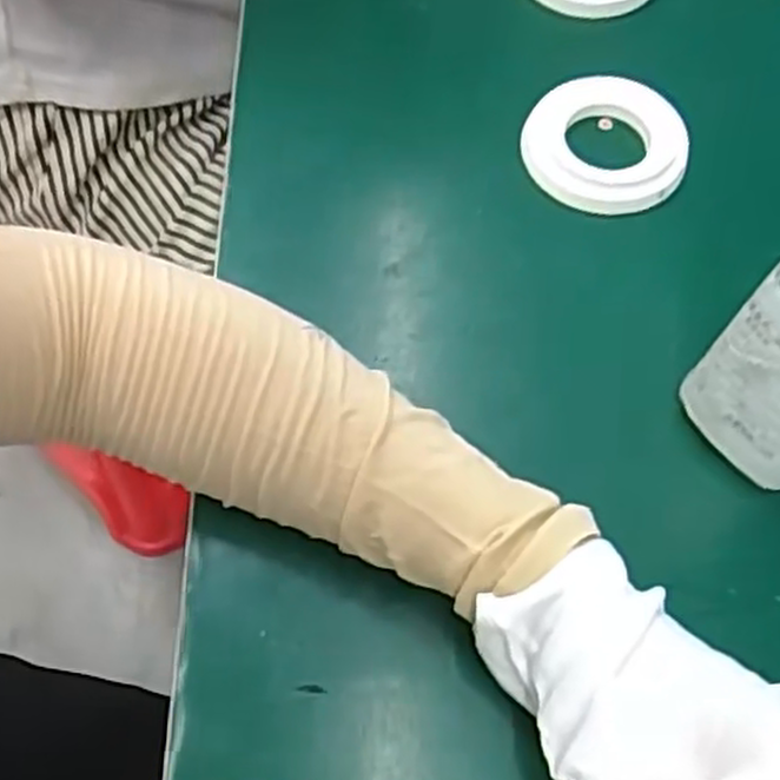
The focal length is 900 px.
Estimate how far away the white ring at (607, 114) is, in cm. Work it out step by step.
Endpoints: (519, 145), (690, 145)
Physical span: about 7.6 cm
Span in pixels = 690 - 519 = 171 px
Depth = focal length * physical span / span in pixels = 900 * 7.6 / 171 = 40.0 cm
